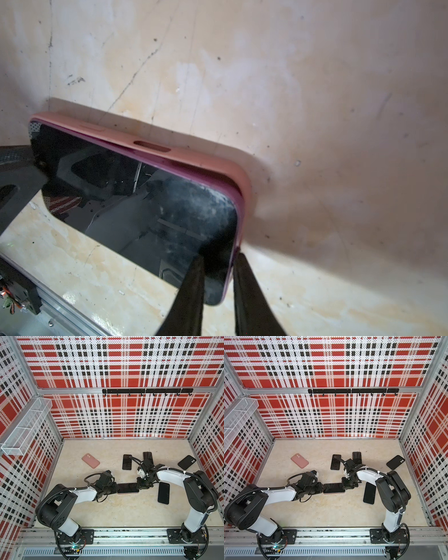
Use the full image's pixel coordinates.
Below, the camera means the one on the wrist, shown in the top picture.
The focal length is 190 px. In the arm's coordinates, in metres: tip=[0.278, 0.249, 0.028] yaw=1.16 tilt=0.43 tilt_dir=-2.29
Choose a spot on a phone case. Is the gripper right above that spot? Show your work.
Phone case: pixel (202, 159)
Where the gripper would land: (216, 270)
Offset right in the image ≈ -0.012 m
Offset up in the image ≈ 0.049 m
Image right, in the arm's axes = (cos(yaw), sin(yaw)) = (cos(1.16), sin(1.16)) = (0.399, 0.917)
Image up, in the arm's axes = (-sin(yaw), cos(yaw)) = (-0.917, 0.399)
Move = offset right * image right + offset up * image up = -0.012 * (0.399, 0.917) + 0.049 * (-0.917, 0.399) = (-0.050, 0.009) m
New position = tip + move = (0.278, 0.249) + (-0.050, 0.009) = (0.228, 0.258) m
Length of the move = sqrt((-0.050)^2 + 0.009^2) = 0.051 m
Lined up (within 0.02 m)? 0.051 >= 0.02, so no
